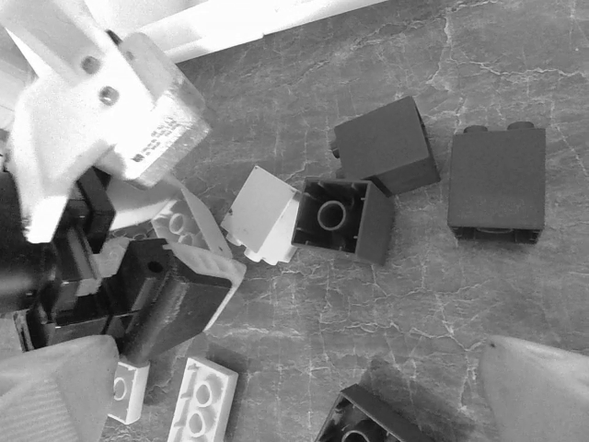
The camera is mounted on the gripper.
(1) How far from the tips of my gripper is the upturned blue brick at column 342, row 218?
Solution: 7.0 centimetres
